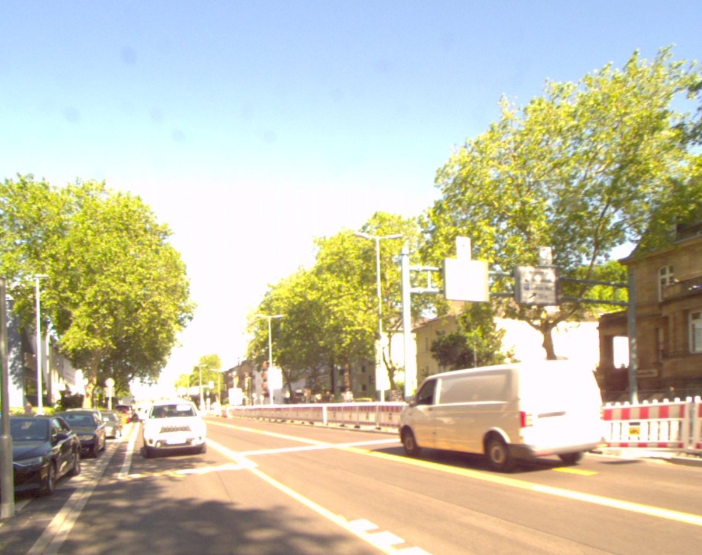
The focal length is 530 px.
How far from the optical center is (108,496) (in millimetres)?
9388

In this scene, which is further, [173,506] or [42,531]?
[173,506]

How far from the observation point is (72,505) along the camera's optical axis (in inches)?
340

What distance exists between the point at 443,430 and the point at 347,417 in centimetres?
1425

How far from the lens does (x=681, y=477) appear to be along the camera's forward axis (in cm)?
831

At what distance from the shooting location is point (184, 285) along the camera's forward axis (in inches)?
1906

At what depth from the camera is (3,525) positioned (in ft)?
23.1

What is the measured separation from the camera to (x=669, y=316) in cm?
3153

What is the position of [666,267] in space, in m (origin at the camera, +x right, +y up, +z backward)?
(22.55, 0.47, -39.04)

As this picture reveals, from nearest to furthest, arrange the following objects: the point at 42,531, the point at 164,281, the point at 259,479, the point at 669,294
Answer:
the point at 42,531
the point at 259,479
the point at 669,294
the point at 164,281

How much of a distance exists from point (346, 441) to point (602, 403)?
11366 mm

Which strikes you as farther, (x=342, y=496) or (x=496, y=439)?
(x=496, y=439)

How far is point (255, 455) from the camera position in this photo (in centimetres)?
1503

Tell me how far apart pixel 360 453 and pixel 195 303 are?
3467cm

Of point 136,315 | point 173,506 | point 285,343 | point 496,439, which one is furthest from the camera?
point 285,343

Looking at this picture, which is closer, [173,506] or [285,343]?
[173,506]

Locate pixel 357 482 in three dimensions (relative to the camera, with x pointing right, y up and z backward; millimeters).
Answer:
(124, -3871, -9564)

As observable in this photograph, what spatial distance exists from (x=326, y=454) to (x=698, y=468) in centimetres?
916

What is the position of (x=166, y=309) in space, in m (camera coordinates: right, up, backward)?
(-14.74, -2.75, -42.99)

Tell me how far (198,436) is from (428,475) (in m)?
7.97

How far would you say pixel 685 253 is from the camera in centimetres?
3472

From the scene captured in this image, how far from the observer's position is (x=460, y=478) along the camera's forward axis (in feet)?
30.2

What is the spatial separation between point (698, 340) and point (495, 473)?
25271 millimetres
